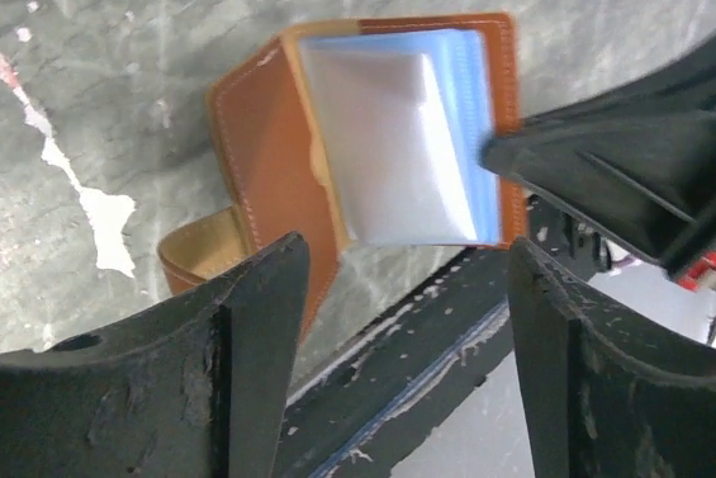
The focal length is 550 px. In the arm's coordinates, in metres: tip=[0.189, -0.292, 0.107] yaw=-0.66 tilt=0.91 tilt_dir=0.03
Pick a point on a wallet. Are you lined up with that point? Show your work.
Wallet: pixel (266, 135)
Spot straight below the gripper: (279, 177)
Offset right in the picture ≈ -0.002 m
Offset up in the picture ≈ 0.015 m
Picture right, in the arm's axes = (cos(yaw), sin(yaw)) = (cos(-0.66), sin(-0.66)) = (0.790, -0.613)
Picture up, in the arm's axes = (-sin(yaw), cos(yaw)) = (0.613, 0.790)
Move = offset right * picture right + offset up * picture up = -0.002 * (0.790, -0.613) + 0.015 * (0.613, 0.790) = (0.008, 0.013) m
New position = tip + move = (0.189, -0.292) + (0.008, 0.013) = (0.197, -0.279) m
Distance to move = sqrt(0.008^2 + 0.013^2) = 0.015 m
Lined up (within 0.02 m)? 0.015 < 0.02, so yes
